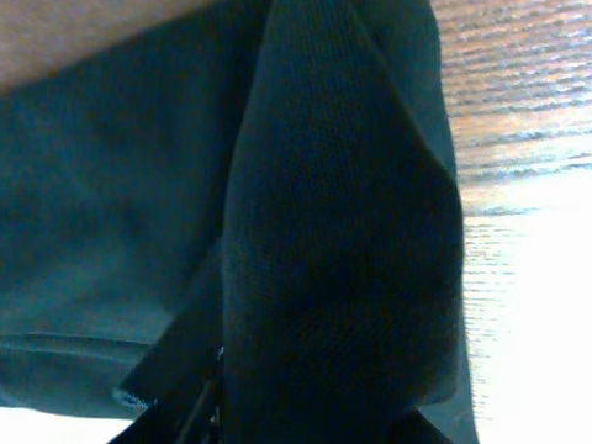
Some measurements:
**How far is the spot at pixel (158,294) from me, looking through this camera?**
169 millimeters

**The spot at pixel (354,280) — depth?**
91 millimeters

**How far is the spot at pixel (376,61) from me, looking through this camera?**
97 millimeters

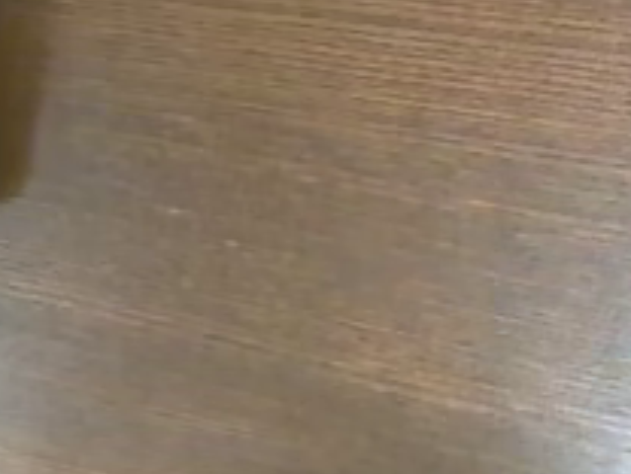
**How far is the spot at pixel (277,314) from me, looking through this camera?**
312 millimeters

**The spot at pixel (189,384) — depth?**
323 millimeters

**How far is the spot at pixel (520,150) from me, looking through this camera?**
289 millimeters

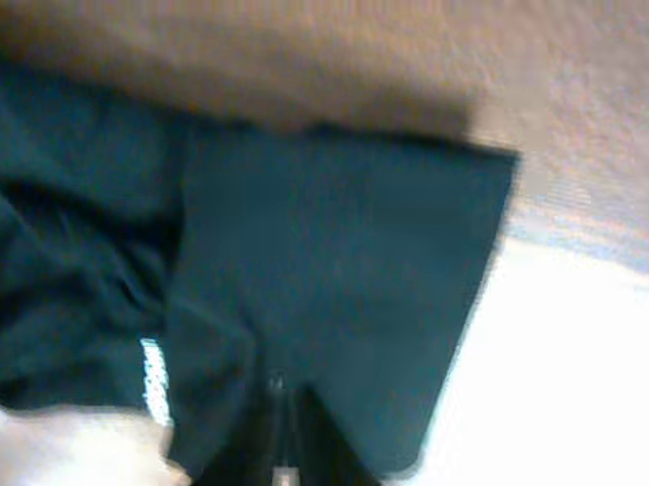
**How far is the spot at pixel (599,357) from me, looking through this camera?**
235 millimeters

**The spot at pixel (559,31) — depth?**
203 millimeters

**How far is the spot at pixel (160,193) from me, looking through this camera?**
206 millimeters

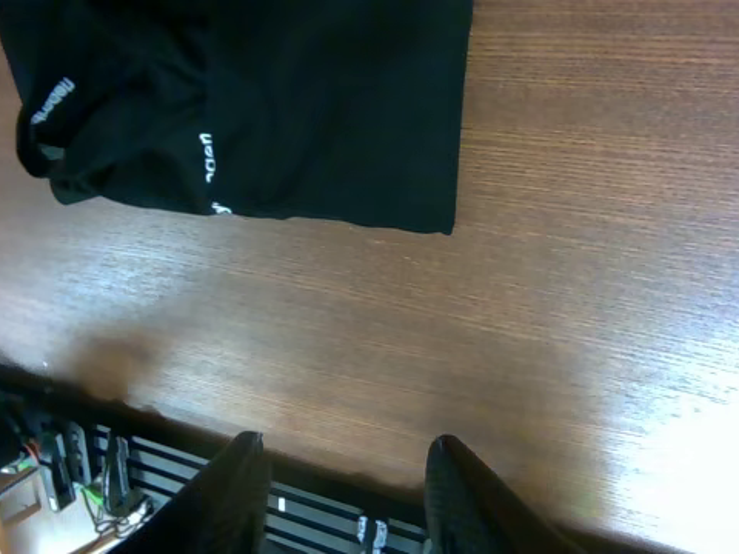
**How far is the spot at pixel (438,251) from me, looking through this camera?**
301 millimeters

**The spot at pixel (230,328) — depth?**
368 millimeters

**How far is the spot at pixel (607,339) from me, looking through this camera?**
285 millimeters

